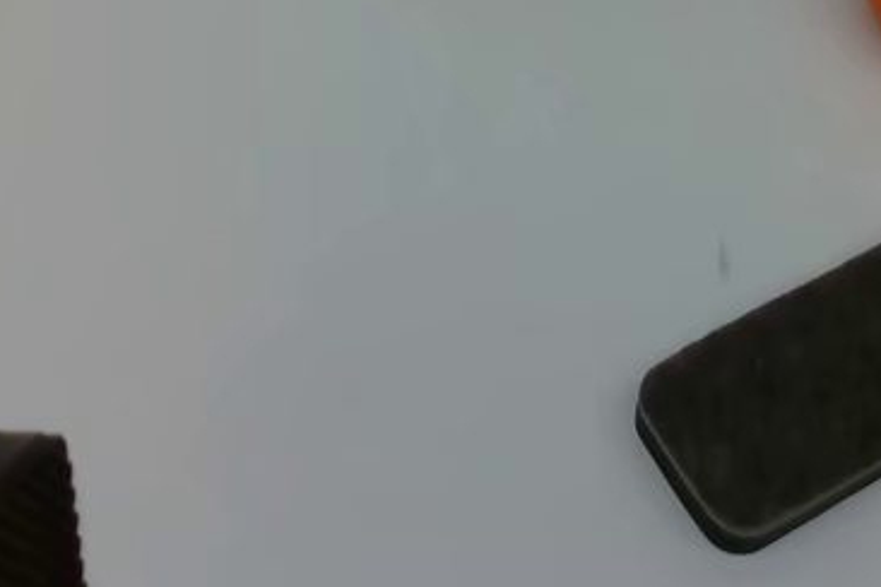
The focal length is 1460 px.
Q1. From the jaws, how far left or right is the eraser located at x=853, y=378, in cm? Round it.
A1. That's 8cm to the right.

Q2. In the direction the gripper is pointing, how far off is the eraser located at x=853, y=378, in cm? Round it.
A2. That'd be 22cm.

